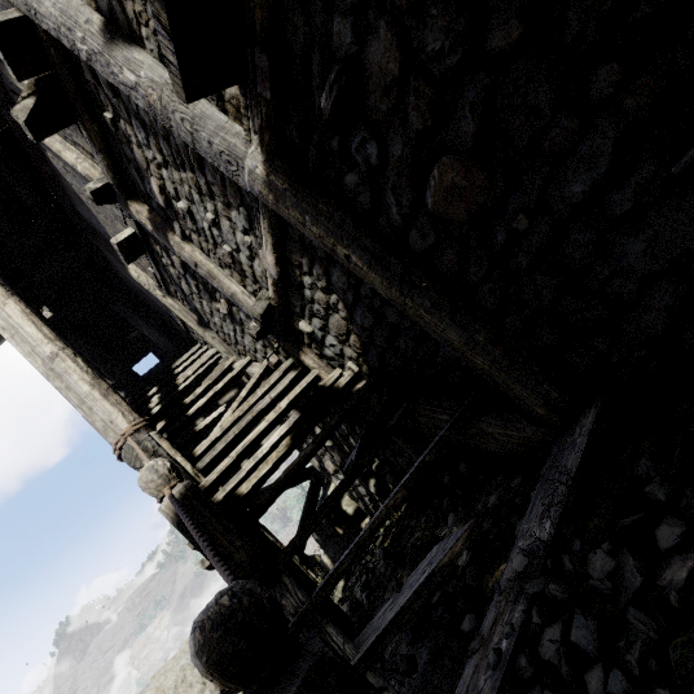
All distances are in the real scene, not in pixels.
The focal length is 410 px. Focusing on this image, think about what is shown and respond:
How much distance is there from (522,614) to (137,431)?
13.7ft

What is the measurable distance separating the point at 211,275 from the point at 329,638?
4394 mm

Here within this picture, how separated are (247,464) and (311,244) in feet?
7.56

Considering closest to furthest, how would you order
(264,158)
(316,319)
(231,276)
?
(264,158) → (316,319) → (231,276)

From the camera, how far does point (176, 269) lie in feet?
21.9

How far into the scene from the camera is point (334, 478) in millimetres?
9265

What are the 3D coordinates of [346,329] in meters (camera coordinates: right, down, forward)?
(0.00, -0.16, 4.04)

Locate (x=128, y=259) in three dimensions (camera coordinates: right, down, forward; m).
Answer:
(-3.39, -1.35, 6.72)

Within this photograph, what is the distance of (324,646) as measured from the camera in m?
1.19

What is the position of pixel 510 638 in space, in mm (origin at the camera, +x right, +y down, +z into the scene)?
(739, 1318, 1765)

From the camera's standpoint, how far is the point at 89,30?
343cm

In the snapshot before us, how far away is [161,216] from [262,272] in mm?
2208

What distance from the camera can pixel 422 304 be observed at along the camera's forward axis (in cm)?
269

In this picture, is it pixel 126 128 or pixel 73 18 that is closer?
pixel 73 18

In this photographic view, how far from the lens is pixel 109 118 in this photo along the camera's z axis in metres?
4.54

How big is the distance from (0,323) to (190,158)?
3.27 meters

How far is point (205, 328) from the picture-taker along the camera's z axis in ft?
25.7

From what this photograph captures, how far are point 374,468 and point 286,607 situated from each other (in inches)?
143

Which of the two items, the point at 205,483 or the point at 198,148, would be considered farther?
the point at 205,483

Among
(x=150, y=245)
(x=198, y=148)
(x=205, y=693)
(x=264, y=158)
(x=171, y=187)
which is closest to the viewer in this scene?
(x=264, y=158)

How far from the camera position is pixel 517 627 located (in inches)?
69.7

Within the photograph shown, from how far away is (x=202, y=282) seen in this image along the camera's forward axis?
6.27 metres
